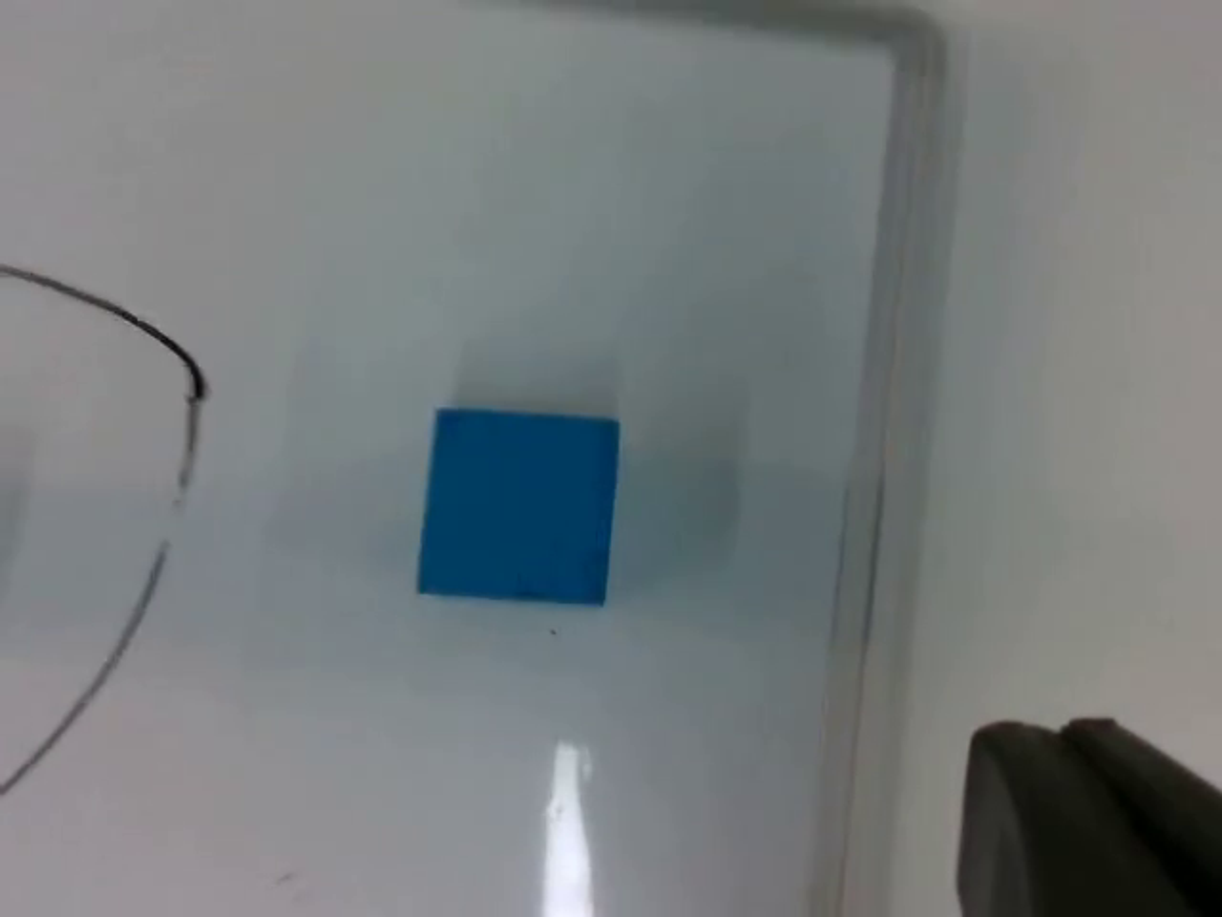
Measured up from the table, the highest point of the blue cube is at 55mm.
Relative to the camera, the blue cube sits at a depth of 299mm.
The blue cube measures 47mm across.
